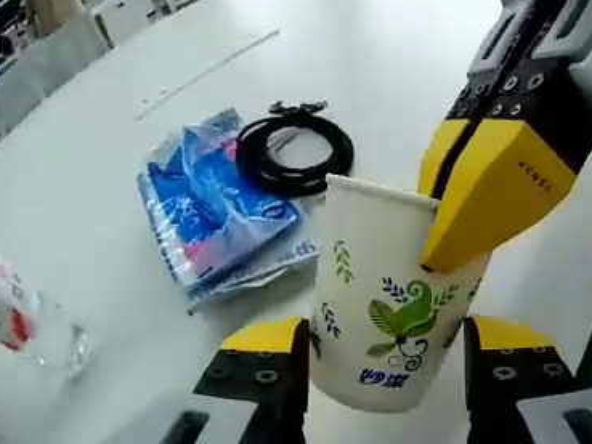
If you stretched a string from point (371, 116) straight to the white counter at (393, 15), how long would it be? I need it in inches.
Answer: Around 12.0 inches.
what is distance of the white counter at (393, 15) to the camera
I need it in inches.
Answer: It's roughly 19.0 inches from the lens.
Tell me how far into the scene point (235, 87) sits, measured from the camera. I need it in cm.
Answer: 43.3 centimeters from the camera.
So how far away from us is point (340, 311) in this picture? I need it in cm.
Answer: 10.9 centimeters, roughly.
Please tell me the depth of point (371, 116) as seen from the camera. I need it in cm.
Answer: Point (371, 116) sits about 32.1 centimeters away.
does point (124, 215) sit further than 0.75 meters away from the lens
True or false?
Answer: false
